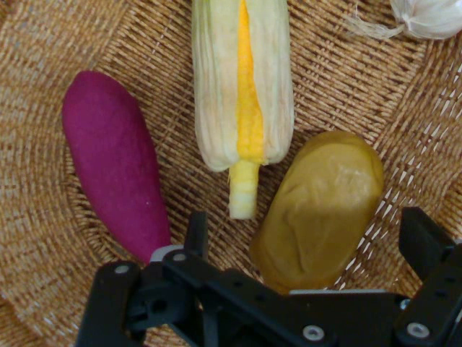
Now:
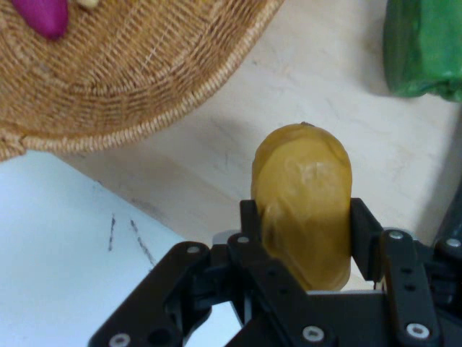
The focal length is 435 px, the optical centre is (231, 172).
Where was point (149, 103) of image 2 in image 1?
hidden
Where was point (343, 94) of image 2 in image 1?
out of view
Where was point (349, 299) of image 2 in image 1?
on the gripper
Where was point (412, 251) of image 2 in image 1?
on the gripper
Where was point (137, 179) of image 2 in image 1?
out of view
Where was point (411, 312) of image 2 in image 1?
on the gripper
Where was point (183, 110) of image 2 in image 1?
out of view
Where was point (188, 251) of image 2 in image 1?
on the gripper
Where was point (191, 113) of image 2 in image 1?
hidden
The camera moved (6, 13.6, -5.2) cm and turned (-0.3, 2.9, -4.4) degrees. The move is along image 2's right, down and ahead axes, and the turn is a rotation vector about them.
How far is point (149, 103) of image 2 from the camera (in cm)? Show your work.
In image 1: hidden, so can't triangulate
Estimated depth ≈ 31.8 cm
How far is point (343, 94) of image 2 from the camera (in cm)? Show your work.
In image 1: out of view, so can't triangulate
Estimated depth ≈ 32.1 cm
